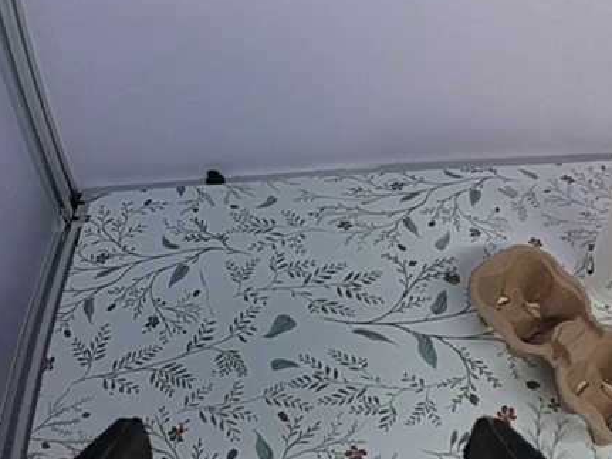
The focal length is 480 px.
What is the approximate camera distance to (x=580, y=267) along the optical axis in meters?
0.462

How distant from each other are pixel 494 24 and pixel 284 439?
18.87 inches

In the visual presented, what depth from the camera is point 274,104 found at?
1.774ft

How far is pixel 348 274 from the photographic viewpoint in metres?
0.467

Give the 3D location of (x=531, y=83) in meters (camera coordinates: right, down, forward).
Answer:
(0.287, -0.182, 0.548)

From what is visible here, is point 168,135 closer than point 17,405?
No

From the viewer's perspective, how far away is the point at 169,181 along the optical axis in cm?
59.5

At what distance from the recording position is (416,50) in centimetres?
50.8

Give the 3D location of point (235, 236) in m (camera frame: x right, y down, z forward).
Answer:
(-0.074, 0.008, 0.503)

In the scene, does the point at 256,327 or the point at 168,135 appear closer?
the point at 256,327

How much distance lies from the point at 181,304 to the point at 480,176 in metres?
0.385

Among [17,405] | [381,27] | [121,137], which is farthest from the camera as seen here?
[121,137]

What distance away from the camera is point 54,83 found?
1.580 feet

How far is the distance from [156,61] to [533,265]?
0.436m

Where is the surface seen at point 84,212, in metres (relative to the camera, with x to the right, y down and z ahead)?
(-0.263, -0.018, 0.534)

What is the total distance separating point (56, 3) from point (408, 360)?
1.609ft

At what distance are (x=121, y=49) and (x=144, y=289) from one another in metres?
0.254

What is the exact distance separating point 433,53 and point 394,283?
26.4 cm

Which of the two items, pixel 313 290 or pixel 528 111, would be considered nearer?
pixel 313 290

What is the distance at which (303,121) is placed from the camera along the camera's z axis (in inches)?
22.04

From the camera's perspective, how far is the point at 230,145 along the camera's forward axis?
1.879 feet

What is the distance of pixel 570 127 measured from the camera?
1.974ft

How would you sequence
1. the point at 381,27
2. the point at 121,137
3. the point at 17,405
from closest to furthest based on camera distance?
1. the point at 17,405
2. the point at 381,27
3. the point at 121,137
